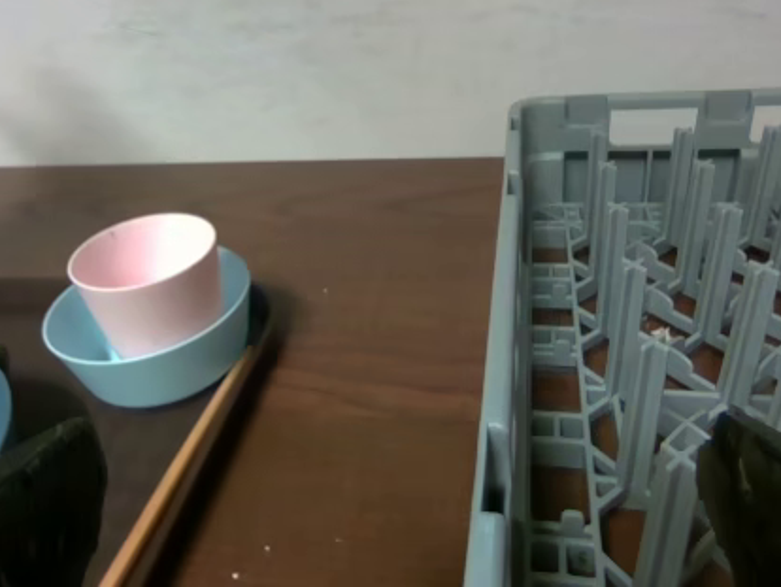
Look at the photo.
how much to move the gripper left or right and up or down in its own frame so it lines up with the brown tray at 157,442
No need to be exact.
left 13cm, down 16cm
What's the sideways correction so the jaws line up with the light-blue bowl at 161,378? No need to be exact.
left 12cm
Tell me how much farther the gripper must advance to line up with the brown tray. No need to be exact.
~18cm
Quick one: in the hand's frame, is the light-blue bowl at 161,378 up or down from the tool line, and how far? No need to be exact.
down 13cm
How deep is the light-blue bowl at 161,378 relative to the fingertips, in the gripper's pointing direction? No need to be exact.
~19cm
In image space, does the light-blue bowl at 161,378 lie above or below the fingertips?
above
